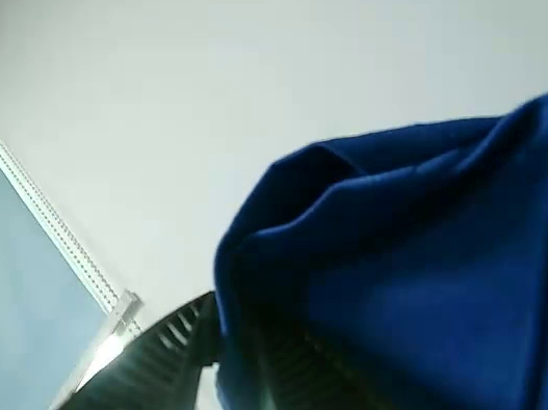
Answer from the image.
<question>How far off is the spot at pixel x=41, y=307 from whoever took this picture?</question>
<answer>I'd say 74.6 centimeters.</answer>
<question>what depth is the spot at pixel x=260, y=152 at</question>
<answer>It's 56.9 centimeters away.</answer>
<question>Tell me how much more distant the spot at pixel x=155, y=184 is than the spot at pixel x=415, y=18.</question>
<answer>About 15.3 centimeters further away.</answer>
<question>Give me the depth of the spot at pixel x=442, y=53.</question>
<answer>Depth: 47.7 centimeters.</answer>
